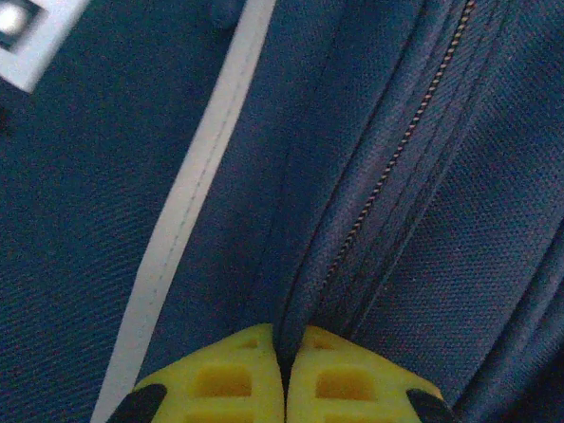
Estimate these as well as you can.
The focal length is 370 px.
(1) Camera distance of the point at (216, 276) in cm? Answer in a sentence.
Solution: I'd estimate 11.7 cm.
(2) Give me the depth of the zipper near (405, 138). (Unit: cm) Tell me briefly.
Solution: About 7.9 cm from the camera.
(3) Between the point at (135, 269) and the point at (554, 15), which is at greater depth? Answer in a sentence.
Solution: The point at (135, 269), it's more distant.
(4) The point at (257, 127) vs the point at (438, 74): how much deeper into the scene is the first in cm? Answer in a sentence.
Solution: Depth difference is 3.9 cm.
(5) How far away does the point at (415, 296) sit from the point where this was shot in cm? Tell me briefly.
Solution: Roughly 9.2 cm.
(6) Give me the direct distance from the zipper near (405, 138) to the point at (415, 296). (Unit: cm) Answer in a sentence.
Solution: It comes to 3.9 cm.
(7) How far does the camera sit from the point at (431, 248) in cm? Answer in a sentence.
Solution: I'd estimate 9.2 cm.
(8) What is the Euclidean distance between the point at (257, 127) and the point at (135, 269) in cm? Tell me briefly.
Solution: 6.0 cm
